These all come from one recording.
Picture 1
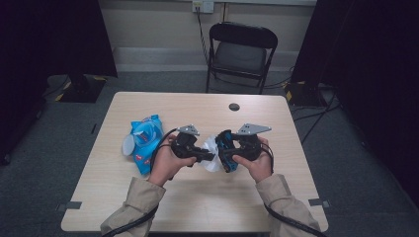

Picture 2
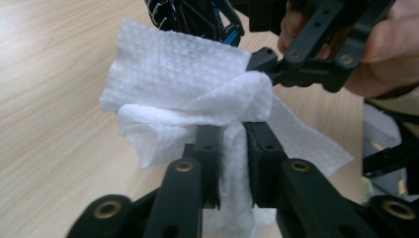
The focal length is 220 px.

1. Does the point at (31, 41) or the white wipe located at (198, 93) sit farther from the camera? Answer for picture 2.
The point at (31, 41)
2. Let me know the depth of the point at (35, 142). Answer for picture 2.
About 18.3 cm
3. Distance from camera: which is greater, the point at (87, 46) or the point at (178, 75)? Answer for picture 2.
The point at (87, 46)
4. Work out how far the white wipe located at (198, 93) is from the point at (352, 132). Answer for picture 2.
About 32.9 cm
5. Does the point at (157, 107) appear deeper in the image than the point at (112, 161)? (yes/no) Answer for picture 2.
No
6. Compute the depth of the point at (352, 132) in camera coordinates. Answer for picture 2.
About 33.3 cm
